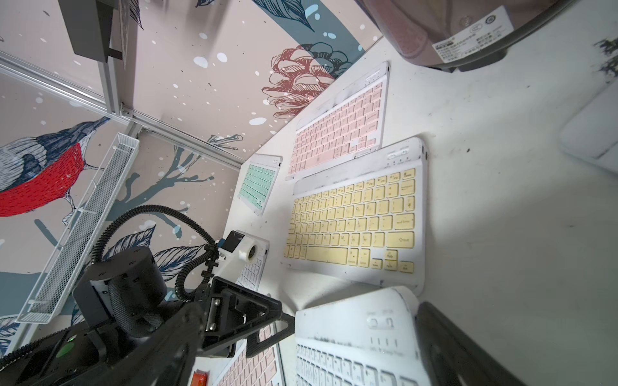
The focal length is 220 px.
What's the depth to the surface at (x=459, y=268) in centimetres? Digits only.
18.0
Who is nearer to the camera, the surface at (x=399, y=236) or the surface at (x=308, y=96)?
surface at (x=399, y=236)
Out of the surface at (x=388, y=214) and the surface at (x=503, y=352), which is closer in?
surface at (x=503, y=352)
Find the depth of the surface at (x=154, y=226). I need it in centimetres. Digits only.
70.4
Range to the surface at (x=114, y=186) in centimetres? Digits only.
63.1
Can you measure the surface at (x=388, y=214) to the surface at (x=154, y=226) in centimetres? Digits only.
75.3
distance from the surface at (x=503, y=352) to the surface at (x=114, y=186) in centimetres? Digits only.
85.4
